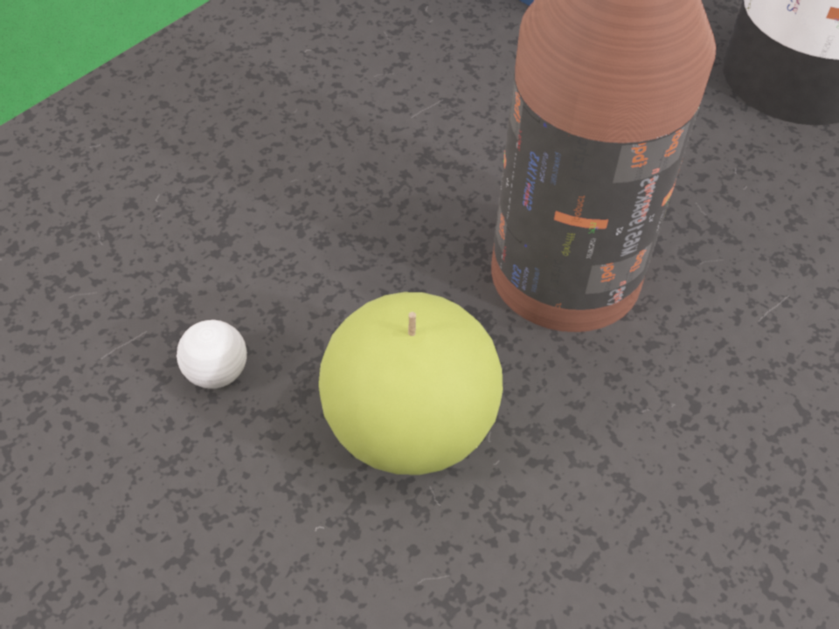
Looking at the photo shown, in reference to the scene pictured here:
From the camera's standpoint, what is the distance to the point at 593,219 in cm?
34.7

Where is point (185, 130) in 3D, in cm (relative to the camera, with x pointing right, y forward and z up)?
(-11.3, 47.0, 8.9)

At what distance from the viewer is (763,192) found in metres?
0.452

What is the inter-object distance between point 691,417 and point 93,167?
0.290 metres

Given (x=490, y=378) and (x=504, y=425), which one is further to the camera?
(x=504, y=425)

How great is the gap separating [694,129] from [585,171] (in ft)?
0.565

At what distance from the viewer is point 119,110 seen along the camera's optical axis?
0.478m

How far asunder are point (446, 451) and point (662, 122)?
0.423 feet

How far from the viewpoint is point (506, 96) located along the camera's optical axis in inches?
19.28

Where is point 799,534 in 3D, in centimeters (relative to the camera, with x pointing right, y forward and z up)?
(13.6, 34.8, -7.9)

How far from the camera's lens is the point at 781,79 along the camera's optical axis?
0.467m

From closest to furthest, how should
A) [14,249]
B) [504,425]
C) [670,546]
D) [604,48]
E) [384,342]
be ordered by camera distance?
1. [604,48]
2. [384,342]
3. [670,546]
4. [504,425]
5. [14,249]

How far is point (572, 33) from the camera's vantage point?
0.303 metres

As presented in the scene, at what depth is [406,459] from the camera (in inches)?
12.86

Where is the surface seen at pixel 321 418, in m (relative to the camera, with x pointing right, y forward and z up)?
(-0.038, 0.374, -0.040)

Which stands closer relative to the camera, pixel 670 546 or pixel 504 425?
pixel 670 546

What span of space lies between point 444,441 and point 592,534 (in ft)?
0.224

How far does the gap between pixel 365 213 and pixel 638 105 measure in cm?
16.4

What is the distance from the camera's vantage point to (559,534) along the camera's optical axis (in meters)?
0.347

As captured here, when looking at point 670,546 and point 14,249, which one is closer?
point 670,546

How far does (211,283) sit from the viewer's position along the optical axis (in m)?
0.413

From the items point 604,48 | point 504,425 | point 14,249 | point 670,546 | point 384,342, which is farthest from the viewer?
point 14,249

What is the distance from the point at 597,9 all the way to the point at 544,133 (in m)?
0.046
